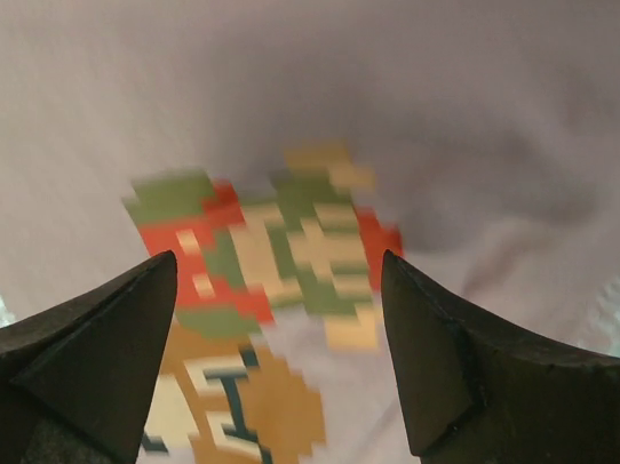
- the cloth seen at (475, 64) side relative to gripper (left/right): Right.
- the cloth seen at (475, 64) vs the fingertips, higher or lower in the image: Higher.
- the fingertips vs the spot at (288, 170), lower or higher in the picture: Lower.
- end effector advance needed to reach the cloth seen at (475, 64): 2.0 inches.
